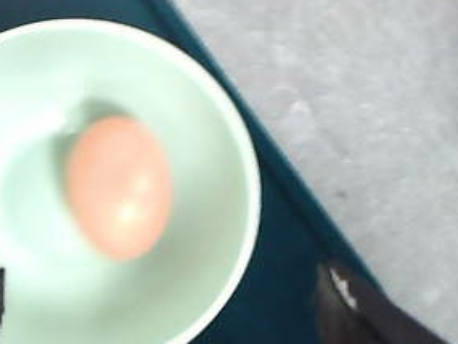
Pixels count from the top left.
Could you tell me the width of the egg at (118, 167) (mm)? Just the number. 45
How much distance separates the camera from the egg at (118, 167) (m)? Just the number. 0.300
